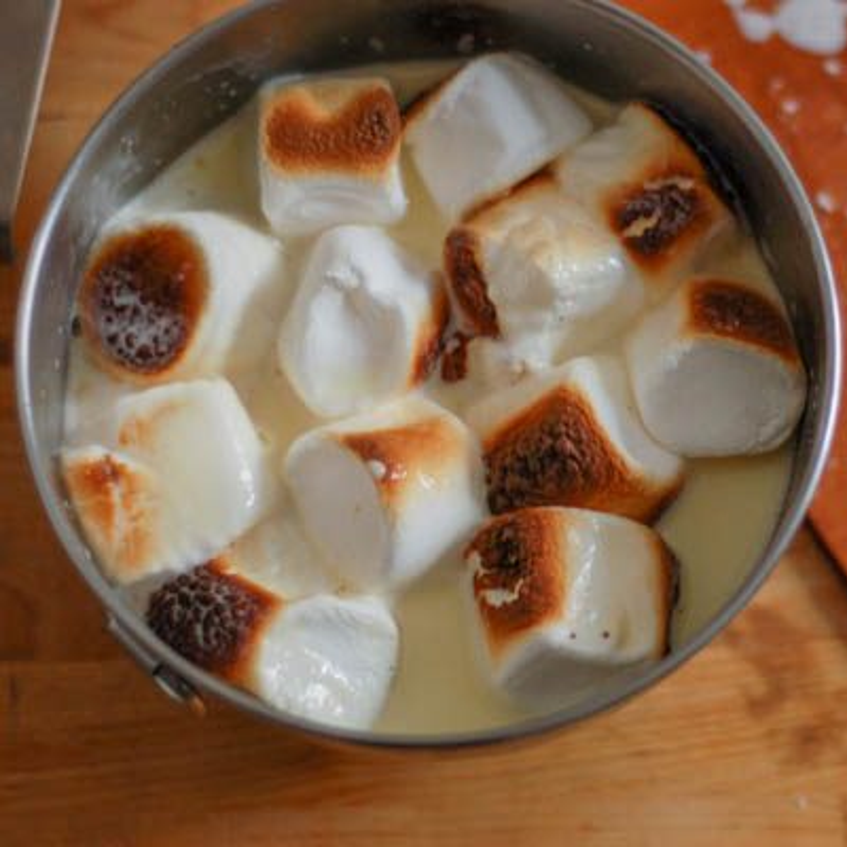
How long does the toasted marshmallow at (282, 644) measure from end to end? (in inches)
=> approx. 1.9 in
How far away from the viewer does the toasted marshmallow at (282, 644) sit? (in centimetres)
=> approx. 41.5 cm
